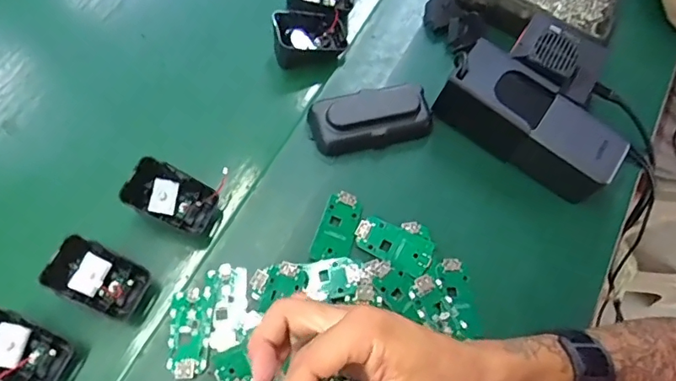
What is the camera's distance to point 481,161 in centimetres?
47.1

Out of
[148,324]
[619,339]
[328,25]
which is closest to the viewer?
[619,339]

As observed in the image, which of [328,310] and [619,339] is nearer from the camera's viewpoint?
[328,310]

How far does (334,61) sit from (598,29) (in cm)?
26.2

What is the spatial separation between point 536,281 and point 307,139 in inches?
9.30

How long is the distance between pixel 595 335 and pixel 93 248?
1.218 ft

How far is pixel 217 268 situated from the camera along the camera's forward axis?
1.335 ft

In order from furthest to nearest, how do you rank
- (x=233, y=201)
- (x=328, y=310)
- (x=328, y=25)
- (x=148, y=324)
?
1. (x=328, y=25)
2. (x=233, y=201)
3. (x=148, y=324)
4. (x=328, y=310)

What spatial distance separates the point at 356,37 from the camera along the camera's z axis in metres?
0.508

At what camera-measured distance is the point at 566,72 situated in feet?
1.462

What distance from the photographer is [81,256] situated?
1.245ft

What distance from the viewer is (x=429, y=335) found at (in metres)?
0.291

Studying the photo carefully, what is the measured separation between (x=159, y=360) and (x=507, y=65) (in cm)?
36.4

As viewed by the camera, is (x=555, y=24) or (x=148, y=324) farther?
(x=555, y=24)

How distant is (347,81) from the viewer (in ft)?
1.567

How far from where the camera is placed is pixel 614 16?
1.555 ft

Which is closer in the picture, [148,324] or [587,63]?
[148,324]

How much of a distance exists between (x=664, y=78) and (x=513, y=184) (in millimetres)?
293

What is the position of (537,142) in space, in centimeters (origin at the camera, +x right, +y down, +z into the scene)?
(16.5, -4.0, 42.4)

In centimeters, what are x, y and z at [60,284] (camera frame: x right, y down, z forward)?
(-20.1, 6.8, 36.9)

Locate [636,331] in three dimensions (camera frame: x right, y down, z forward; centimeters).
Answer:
(21.1, 10.0, 36.1)

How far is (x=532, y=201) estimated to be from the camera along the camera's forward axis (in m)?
0.463
